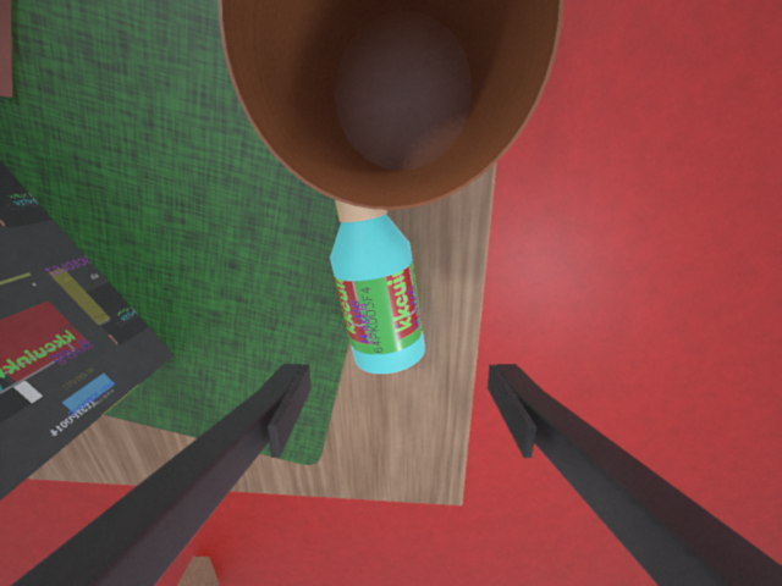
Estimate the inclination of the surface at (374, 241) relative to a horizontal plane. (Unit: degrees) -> 36
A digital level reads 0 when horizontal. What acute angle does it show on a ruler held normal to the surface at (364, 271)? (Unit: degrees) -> 88
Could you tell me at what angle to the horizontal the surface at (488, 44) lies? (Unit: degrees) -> 86
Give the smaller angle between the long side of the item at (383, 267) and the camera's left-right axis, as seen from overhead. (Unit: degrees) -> 81
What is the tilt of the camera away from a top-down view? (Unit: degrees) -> 24
